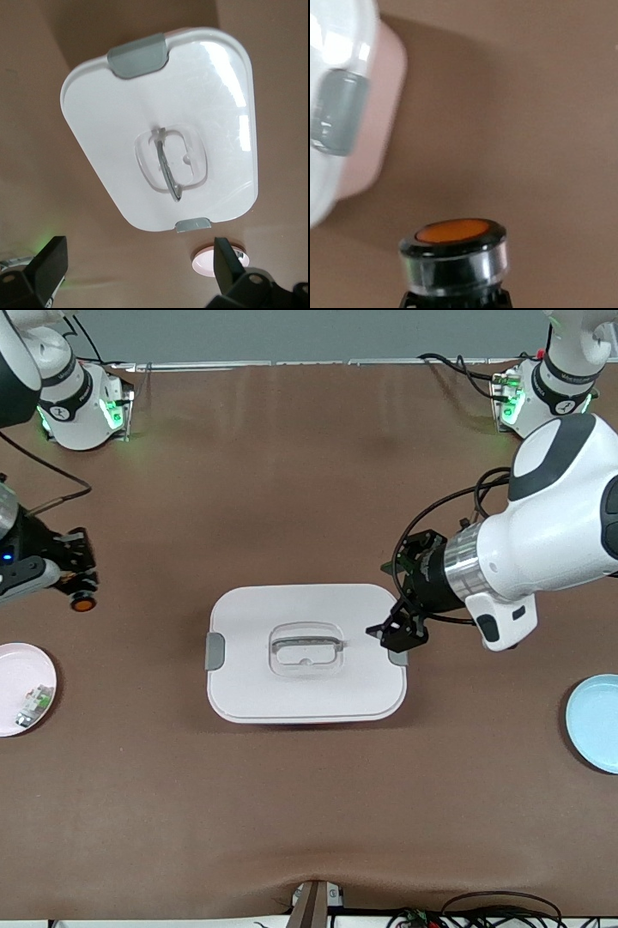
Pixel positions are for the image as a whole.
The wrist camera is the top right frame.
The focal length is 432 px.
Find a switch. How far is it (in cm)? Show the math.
Location: (455, 263)
Edge pixels: (403, 264), (507, 251)
Size in pixels = sqrt((507 - 403)**2 + (264 - 251)**2) = 105 px
True size ~ 3.3 cm
Distance from the camera = focal length * true size / size in pixels = 432 * 3.3 / 105 = 13.6 cm
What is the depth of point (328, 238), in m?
0.510
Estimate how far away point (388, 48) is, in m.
0.420
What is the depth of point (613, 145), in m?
0.450
